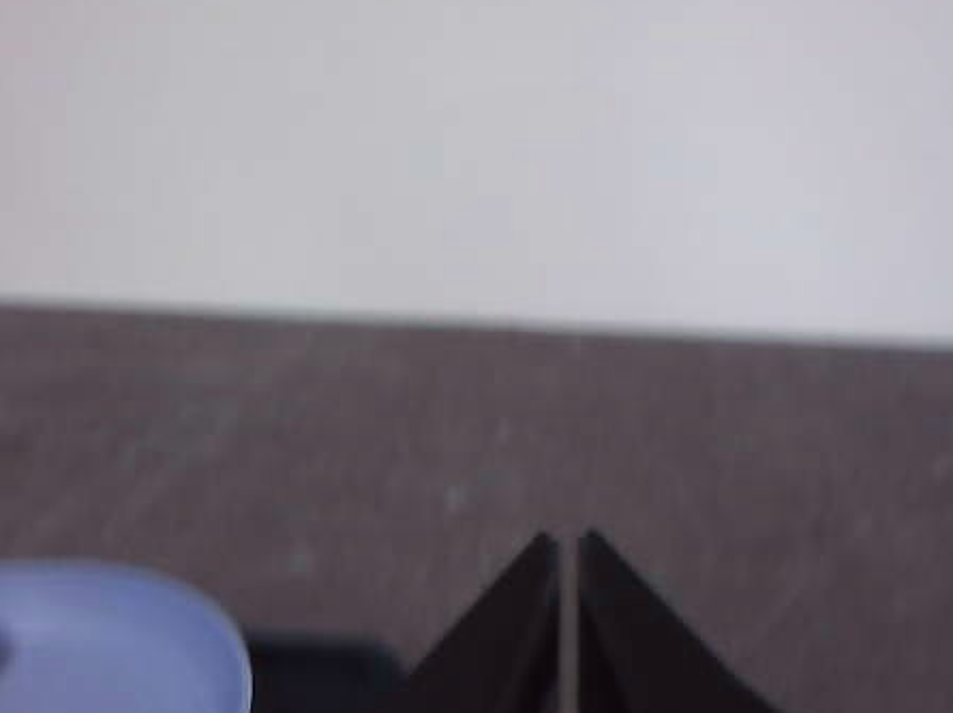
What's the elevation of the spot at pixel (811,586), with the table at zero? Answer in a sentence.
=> It's 0.000 metres up.
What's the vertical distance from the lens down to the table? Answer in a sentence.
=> The camera is at 0.264 metres.
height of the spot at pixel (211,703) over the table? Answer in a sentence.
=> It's 0.019 metres up.
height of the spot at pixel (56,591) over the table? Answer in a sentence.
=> Its height is 0.025 metres.
